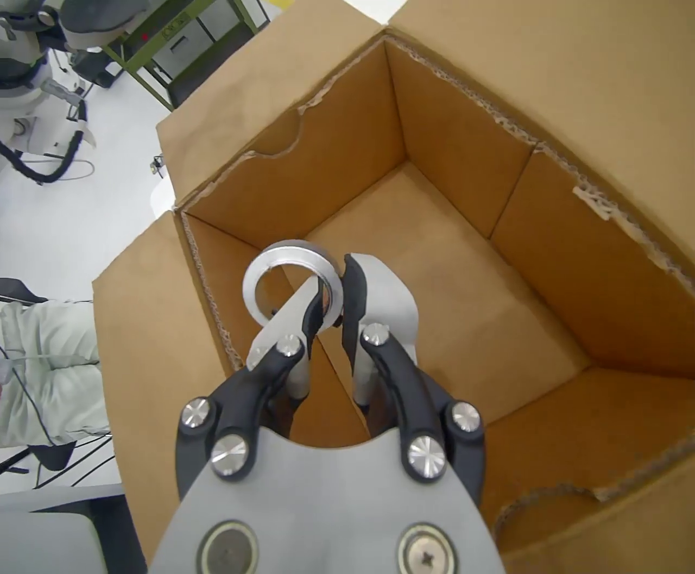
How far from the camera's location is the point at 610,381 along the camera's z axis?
18.0 centimetres

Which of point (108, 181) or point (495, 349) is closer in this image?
point (495, 349)

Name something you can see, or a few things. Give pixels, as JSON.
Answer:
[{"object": "small silver ring", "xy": [290, 250]}]

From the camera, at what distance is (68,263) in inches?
66.44

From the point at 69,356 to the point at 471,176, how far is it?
0.93 m

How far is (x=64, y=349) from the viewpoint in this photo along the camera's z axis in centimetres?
60.9

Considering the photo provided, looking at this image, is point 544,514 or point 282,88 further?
point 282,88

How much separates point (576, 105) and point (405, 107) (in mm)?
141

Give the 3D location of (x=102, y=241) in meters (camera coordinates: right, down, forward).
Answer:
(-1.541, -0.244, 1.607)

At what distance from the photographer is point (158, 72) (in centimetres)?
140.0

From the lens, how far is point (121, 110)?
2056 millimetres

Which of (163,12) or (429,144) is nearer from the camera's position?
(429,144)

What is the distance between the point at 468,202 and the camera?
247mm

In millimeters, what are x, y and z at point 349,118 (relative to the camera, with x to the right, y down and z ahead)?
(9, -144, 227)

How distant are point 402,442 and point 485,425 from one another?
0.24 metres

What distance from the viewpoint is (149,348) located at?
198 millimetres

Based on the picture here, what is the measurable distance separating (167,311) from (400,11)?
0.965 feet

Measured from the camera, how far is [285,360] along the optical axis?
8.3 centimetres
